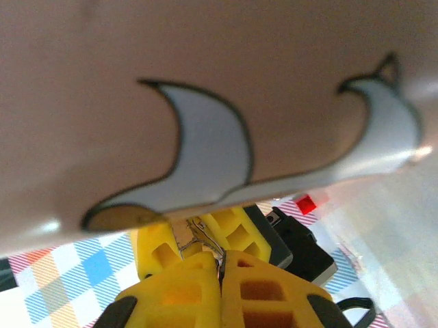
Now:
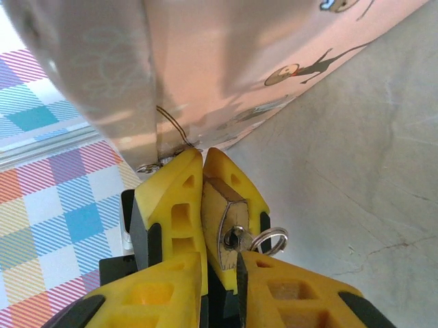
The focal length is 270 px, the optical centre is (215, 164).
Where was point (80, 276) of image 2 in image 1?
hidden
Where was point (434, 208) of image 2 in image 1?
out of view
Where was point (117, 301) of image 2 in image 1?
on the gripper
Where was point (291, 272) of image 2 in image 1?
on the gripper
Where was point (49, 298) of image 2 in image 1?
hidden
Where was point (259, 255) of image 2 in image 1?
on the gripper
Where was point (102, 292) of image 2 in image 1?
on the gripper
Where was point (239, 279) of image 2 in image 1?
on the gripper
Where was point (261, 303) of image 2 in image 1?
on the gripper
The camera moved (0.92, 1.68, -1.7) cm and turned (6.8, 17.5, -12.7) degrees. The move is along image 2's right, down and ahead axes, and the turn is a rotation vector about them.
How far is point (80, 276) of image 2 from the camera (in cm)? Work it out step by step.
In image 1: hidden, so can't triangulate
Estimated depth ~ 69.9 cm
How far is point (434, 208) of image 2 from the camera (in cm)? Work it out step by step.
In image 1: out of view, so can't triangulate
Estimated depth ~ 8.5 cm
